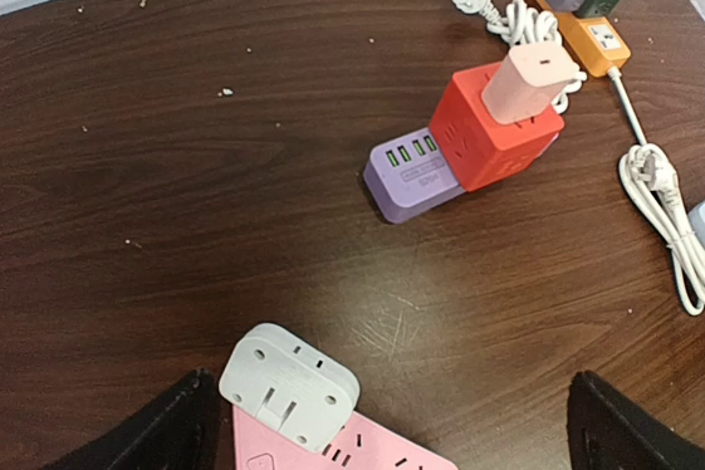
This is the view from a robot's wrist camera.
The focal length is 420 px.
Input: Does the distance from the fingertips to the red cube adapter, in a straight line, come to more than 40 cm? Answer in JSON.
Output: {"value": false}
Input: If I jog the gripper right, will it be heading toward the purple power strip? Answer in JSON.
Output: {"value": true}
